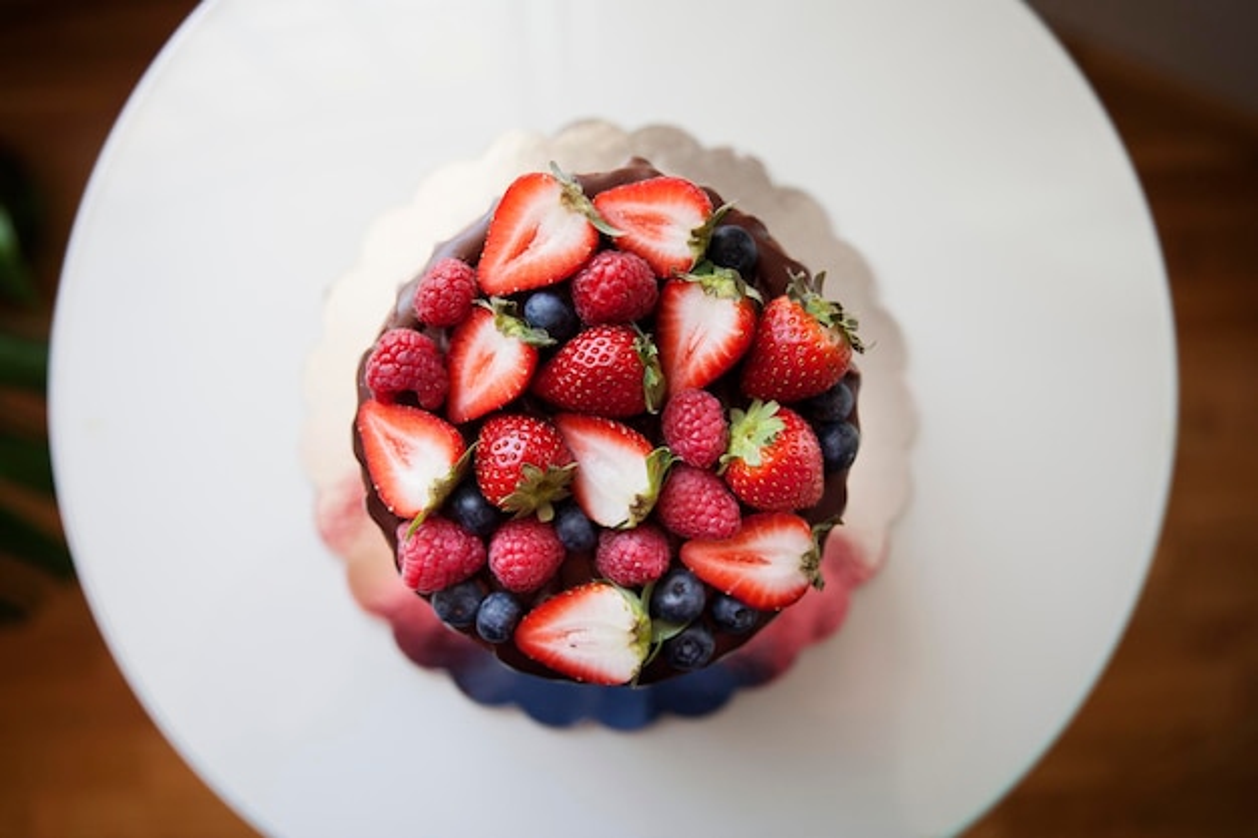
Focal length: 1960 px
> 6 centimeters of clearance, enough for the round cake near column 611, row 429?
no
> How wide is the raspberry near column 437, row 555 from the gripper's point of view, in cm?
2.3 centimeters
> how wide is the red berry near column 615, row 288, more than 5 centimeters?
no
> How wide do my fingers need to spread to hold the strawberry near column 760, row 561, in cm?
3.0 centimeters
